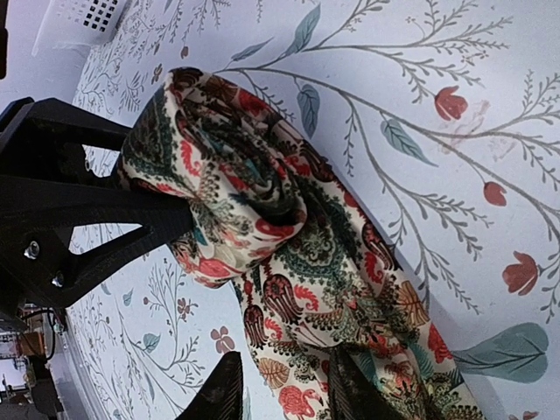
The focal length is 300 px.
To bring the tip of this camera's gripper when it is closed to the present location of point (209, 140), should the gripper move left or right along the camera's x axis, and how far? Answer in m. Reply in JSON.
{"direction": "left", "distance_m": 0.022}

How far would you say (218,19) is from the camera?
16.1 centimetres

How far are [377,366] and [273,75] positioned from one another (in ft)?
0.41

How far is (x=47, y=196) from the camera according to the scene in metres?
0.08

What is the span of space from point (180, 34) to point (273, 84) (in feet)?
0.40

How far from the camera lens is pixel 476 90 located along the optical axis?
0.07 m

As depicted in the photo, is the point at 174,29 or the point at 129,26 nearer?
the point at 174,29

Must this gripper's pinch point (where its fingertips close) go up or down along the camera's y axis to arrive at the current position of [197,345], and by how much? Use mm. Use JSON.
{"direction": "down", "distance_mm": 24}

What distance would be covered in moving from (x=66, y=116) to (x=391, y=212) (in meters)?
0.13

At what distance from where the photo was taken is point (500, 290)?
67 millimetres

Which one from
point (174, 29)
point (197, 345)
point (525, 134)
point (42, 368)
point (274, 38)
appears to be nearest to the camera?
point (525, 134)

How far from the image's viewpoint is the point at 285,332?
101 mm

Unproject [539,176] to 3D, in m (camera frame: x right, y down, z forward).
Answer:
(0.073, -0.009, 0.062)

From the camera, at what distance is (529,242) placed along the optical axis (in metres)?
0.06

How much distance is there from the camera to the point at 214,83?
10.0cm

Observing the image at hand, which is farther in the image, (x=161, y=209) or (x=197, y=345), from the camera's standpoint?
(x=197, y=345)

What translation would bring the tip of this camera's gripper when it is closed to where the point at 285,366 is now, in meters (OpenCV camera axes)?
(0.000, 0.008, 0.009)

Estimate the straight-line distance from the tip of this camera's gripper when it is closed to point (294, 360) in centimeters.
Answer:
0.9

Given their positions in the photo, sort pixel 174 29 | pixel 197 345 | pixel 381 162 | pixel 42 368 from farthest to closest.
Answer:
1. pixel 42 368
2. pixel 174 29
3. pixel 197 345
4. pixel 381 162

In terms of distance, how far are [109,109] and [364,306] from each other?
1.034 feet

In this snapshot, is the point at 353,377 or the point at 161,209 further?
the point at 161,209

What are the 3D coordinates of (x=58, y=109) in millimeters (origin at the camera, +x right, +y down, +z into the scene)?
(-99, -44, 102)

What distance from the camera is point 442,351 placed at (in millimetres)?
73

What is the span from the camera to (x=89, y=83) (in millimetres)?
373

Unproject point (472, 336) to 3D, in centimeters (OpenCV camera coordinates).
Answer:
(5.7, 3.8, 7.1)

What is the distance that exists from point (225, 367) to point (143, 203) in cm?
6.0

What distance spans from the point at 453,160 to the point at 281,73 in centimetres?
8.2
